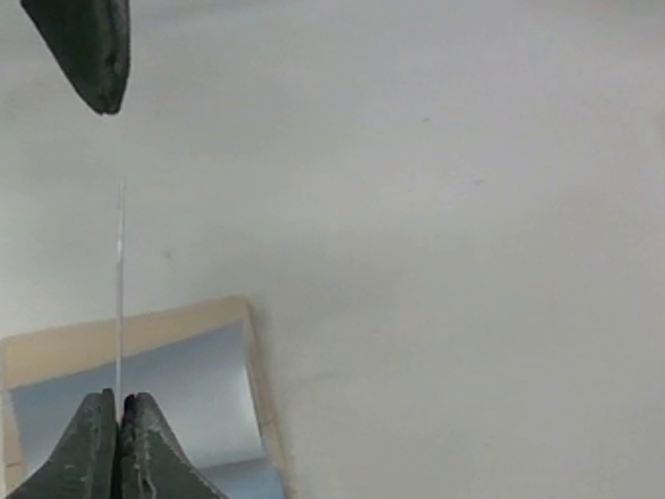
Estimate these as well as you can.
How far into the scene is the point at x=231, y=160, counting from the camera? Answer: Looking through the camera, the point at x=231, y=160 is about 15.9 inches away.
camera to the point at x=506, y=139 distance pls Answer: The image puts the point at x=506, y=139 at a depth of 16.4 inches.
Depth reading at the point at x=255, y=235? Answer: The point at x=255, y=235 has a depth from the camera of 14.9 inches.
I'm wondering how far the point at x=231, y=160 is from the point at x=255, y=235. Answer: The distance separating the point at x=255, y=235 and the point at x=231, y=160 is roughly 1.8 inches.
I'd like the distance from the camera to the point at x=18, y=312. Answer: From where the picture was taken, the point at x=18, y=312 is about 13.8 inches away.
